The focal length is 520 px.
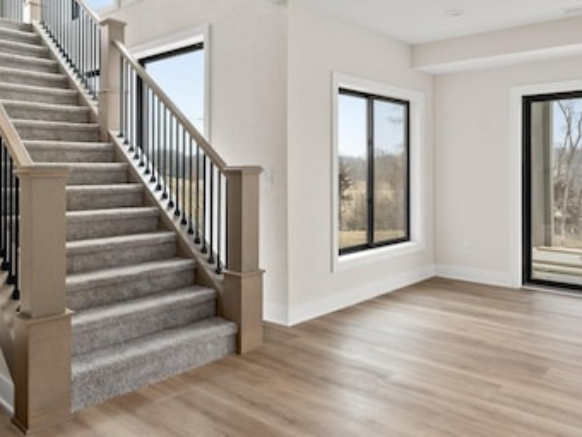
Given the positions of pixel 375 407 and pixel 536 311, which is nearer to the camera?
pixel 375 407

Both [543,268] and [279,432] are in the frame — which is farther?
[543,268]

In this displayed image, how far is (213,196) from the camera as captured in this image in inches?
166

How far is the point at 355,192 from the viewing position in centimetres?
533

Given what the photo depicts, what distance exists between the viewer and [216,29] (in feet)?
16.1

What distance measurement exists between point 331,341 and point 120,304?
1513 mm

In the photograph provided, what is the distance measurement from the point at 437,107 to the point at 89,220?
398cm

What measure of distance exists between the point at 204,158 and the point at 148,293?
1.09 metres

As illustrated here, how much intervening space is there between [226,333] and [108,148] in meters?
2.15

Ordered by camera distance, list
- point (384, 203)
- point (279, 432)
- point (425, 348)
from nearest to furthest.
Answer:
point (279, 432)
point (425, 348)
point (384, 203)

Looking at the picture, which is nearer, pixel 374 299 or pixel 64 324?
pixel 64 324

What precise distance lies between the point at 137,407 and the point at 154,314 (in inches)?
27.5

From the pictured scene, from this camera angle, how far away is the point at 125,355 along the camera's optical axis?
10.8 ft

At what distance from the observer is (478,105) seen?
18.4 feet

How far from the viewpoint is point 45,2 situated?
21.5 feet

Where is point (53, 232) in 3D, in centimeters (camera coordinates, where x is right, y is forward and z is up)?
(-121, 286, -6)

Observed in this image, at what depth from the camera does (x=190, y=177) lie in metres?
4.32

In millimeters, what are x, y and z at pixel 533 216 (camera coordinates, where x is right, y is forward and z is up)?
(2621, 5439, 23)

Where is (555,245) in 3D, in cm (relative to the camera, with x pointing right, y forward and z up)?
(279, 531, -28)

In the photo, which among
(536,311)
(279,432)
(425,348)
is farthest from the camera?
(536,311)

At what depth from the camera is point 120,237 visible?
4.12 m

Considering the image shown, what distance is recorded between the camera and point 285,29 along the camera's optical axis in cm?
428

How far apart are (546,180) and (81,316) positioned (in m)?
4.51
